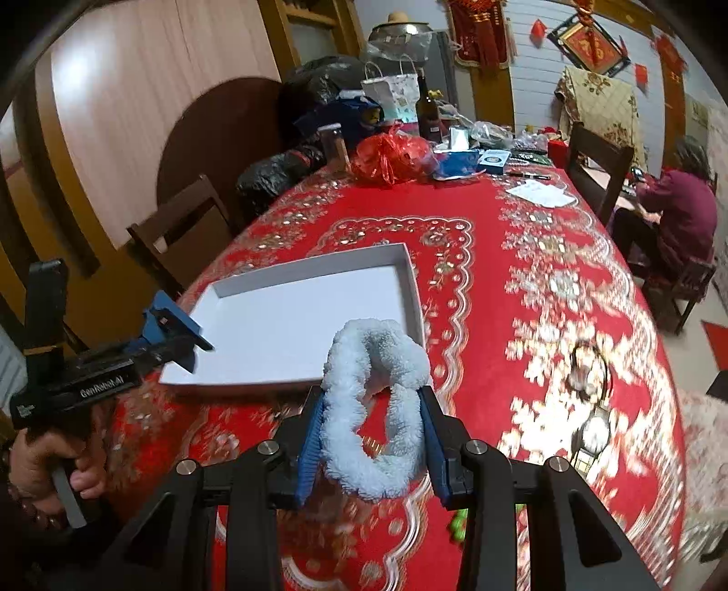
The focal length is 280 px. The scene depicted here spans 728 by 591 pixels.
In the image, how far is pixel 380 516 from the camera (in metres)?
0.187

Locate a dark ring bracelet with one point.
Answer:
(587, 368)

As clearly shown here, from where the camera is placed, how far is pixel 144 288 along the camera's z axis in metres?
0.709

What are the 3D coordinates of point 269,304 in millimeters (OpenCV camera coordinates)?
(-144, -27, 406)

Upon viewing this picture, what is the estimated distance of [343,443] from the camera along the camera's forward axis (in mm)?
98

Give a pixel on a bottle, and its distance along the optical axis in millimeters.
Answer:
[428,114], 738 millimeters

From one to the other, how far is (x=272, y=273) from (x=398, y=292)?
206 millimetres

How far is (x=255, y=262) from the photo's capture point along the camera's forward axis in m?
0.522

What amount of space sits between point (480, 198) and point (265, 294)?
47.7 centimetres

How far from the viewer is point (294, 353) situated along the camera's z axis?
1.076 ft

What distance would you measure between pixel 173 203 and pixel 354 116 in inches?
26.81

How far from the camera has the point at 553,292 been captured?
0.308 m

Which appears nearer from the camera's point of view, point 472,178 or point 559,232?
point 559,232

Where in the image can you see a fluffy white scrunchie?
(373, 400)

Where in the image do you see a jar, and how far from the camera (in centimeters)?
(334,146), 74.6 centimeters

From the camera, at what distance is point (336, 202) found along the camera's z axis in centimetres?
64.5

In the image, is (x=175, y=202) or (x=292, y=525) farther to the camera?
(x=175, y=202)

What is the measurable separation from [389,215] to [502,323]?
340 millimetres

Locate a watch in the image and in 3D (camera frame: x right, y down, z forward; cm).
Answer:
[594,432], at (20.2, 9.7, 17.1)

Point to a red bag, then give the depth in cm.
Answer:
(391,157), 63.8 cm

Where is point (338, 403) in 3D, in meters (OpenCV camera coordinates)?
(-0.011, 0.033, 0.111)

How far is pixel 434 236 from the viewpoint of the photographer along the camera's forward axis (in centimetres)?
44.9

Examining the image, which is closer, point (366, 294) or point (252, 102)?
point (366, 294)
